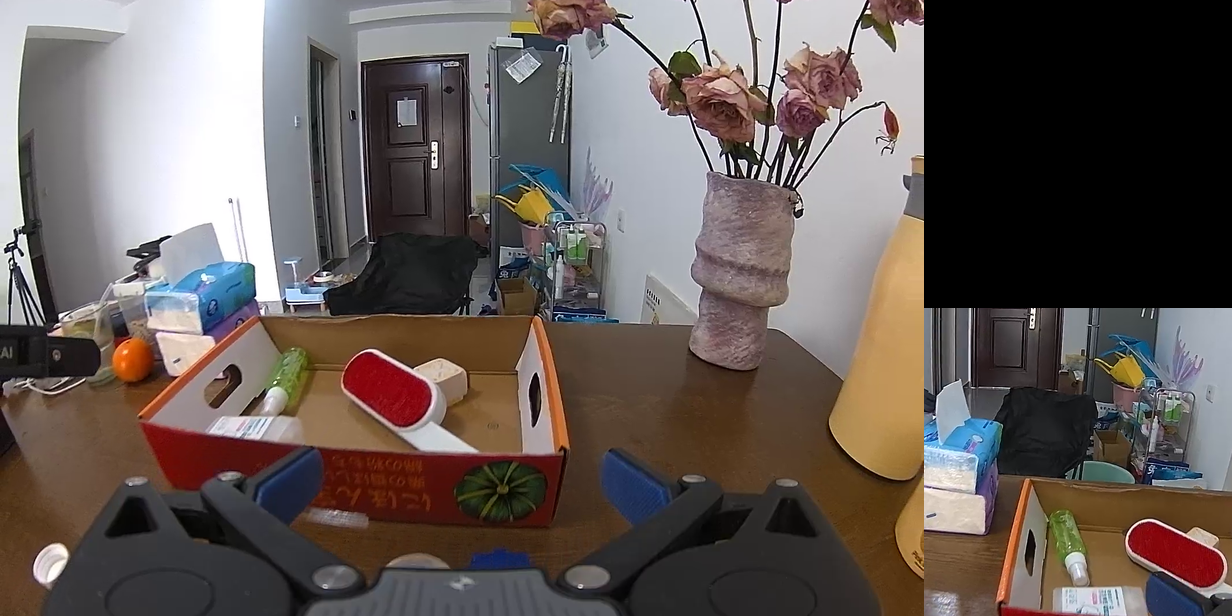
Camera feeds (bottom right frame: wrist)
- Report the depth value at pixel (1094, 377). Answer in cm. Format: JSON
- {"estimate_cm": 302.2}
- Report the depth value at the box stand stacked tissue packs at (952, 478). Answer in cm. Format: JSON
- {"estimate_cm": 41.1}
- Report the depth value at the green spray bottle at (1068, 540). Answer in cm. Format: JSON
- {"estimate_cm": 41.4}
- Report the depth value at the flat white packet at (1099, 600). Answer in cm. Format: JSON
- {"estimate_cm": 30.5}
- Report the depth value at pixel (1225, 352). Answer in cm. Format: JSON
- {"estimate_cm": 168.8}
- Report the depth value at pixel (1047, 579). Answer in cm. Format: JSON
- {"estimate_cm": 38.6}
